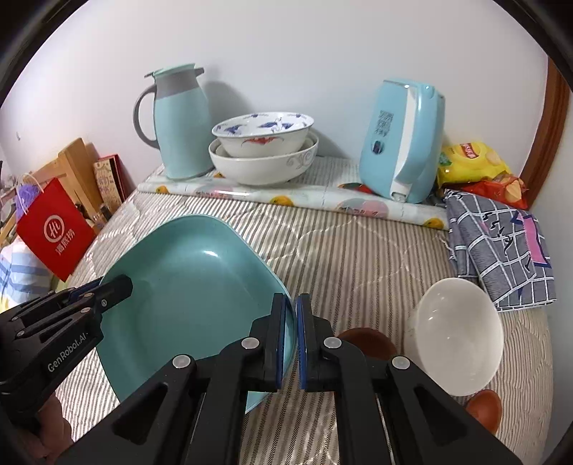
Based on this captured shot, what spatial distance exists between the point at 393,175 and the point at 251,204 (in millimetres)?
232

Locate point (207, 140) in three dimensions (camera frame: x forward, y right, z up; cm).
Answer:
(38.7, -16.9, 20.9)

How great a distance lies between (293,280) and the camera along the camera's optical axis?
0.852ft

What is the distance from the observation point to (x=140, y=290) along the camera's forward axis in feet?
0.476

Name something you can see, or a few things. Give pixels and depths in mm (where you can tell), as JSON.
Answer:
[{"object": "blue-patterned bowl", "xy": [263, 134]}, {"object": "blue plate", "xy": [193, 304], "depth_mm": 143}, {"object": "rolled floral sheet", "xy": [286, 199], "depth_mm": 331}, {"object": "larger white bowl", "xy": [265, 165], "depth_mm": 300}]

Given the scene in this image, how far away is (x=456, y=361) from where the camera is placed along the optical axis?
17.4cm

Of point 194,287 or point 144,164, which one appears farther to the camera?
point 144,164

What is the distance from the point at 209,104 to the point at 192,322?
48.3 centimetres

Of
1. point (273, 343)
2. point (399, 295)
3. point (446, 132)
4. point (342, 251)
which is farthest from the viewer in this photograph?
point (446, 132)

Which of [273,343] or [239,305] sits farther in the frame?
[239,305]

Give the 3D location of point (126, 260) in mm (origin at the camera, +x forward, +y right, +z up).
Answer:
(138, -129, -14)

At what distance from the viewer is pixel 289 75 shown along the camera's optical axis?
1.140 feet

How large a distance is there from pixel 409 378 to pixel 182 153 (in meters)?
0.462

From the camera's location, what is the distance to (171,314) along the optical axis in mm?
140

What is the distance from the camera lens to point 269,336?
8.1 centimetres

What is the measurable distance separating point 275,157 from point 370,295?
22.0 cm

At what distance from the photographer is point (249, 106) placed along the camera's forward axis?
16.08 inches

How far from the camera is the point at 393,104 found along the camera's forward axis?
0.254 meters
